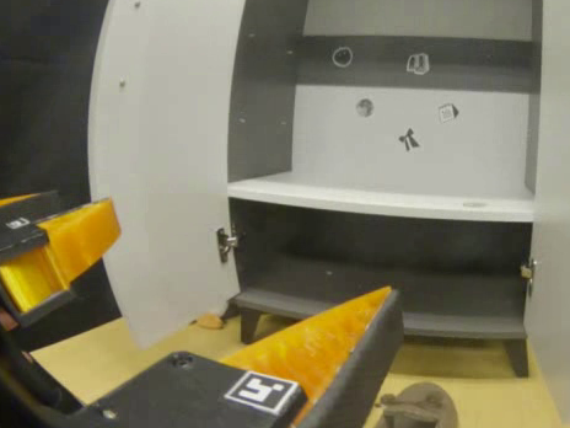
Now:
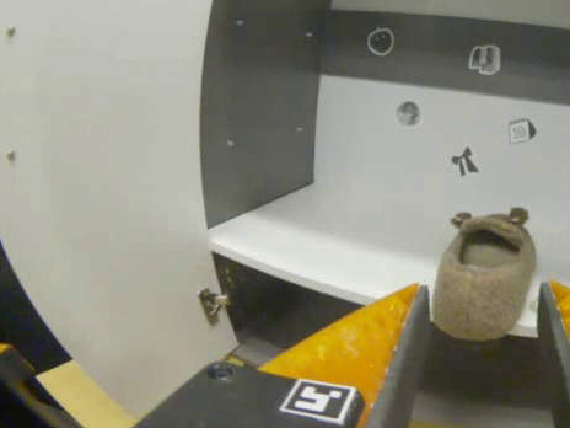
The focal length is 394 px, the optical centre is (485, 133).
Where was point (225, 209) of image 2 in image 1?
[237, 174]
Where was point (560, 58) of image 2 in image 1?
[470, 58]
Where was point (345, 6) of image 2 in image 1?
[313, 32]
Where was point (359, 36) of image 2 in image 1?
[325, 54]
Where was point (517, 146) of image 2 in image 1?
[446, 124]
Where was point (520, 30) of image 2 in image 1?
[441, 41]
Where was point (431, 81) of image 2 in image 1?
[380, 83]
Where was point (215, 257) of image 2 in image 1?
[232, 202]
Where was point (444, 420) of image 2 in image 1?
[417, 322]
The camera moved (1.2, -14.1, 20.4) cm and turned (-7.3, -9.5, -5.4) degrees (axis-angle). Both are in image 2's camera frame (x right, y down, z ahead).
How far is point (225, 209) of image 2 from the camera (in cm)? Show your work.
Match in image 1: (237, 174)
Lens distortion: too large to triangulate
Depth by eye ≈ 39.5 cm
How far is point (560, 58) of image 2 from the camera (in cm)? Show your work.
Match in image 1: (470, 58)
Lens distortion: too large to triangulate
Depth by eye ≈ 51.9 cm
